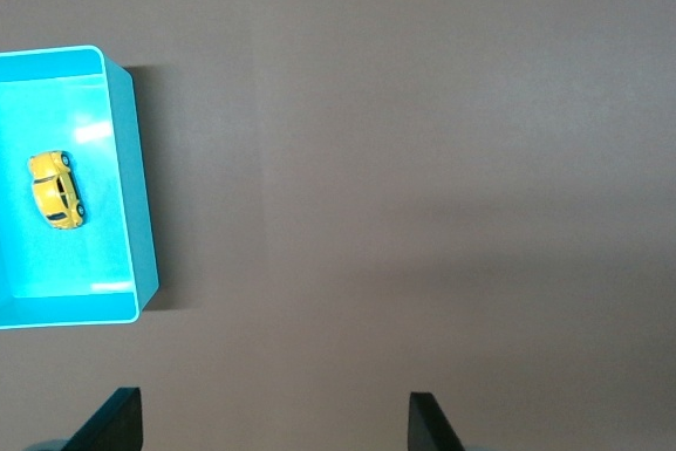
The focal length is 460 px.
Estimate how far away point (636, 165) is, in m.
0.595
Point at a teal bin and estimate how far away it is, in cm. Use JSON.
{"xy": [0, 109], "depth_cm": 60.6}
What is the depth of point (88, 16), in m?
0.578
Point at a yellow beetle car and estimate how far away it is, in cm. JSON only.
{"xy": [55, 191], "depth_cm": 59.0}
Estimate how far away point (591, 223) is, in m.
0.612
